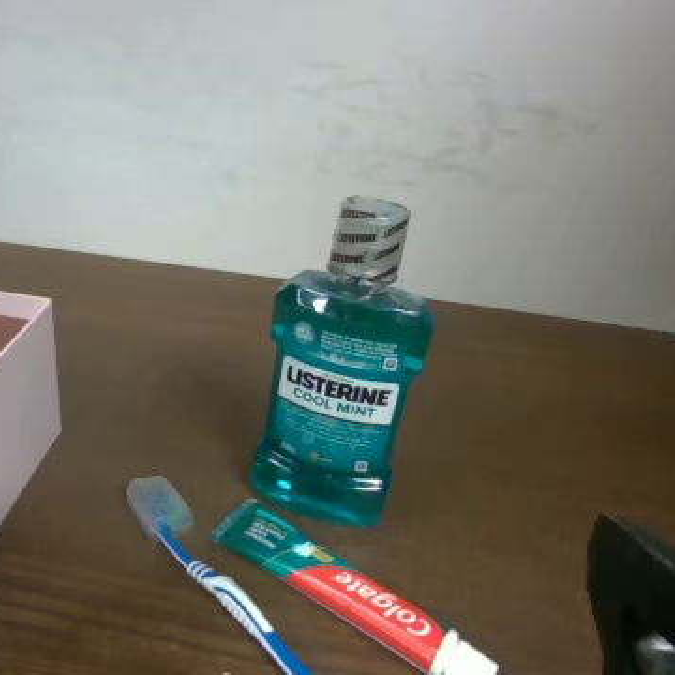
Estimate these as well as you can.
1. Which way would a fan aimed from the toothbrush at [154, 499] at the teal mouthwash bottle at [351, 330] push the air, right or left as seen by the camera?
right
2. Sliding the toothbrush at [154, 499] straight sideways out of the frame, which way is the shorter trip, left or right?
left
